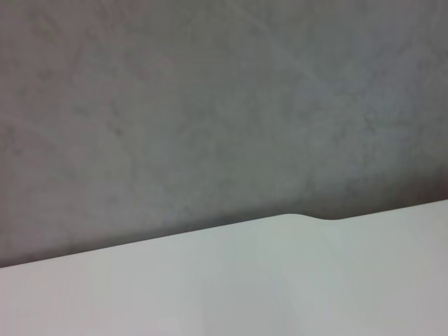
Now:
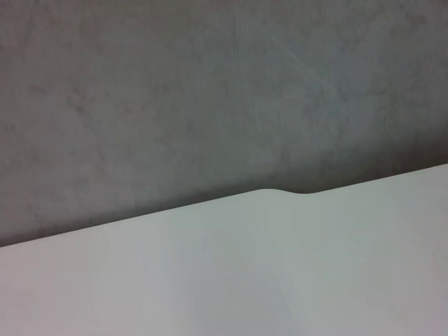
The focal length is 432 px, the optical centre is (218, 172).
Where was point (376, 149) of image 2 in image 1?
[401, 179]
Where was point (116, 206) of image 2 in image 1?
[145, 226]
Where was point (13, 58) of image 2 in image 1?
[60, 82]
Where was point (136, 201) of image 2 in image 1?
[163, 222]
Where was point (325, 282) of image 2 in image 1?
[349, 309]
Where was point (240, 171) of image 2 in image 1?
[266, 196]
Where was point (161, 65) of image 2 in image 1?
[196, 92]
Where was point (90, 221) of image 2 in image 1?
[119, 239]
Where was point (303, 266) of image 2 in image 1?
[327, 292]
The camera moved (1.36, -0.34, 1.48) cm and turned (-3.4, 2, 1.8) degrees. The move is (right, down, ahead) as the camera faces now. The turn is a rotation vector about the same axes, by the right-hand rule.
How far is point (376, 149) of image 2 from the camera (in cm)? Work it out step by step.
In image 1: (401, 179)
Lens distortion: small
With the camera's turn undone = (401, 179) rotated by (3.4, -2, -1.8) degrees = (383, 148)
Shift in x = 383 - 376 = 7 px, too small to triangulate
Estimated depth ~ 51.0 cm
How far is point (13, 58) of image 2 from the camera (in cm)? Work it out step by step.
In image 1: (60, 82)
Lens distortion: small
With the camera's turn undone = (60, 82) rotated by (3.4, -2, -1.8) degrees = (37, 59)
Shift in x = 37 - 13 = 24 px
Pixels from centre = 37 - 218 = -181 px
Depth = (focal length * move right - pixels from centre * move ahead) / shift = (432 * 1.36 - (-181) * 1.48) / 24 = (587.52 - (-267.88)) / 24 = 855.4 / 24 = 35.6 cm
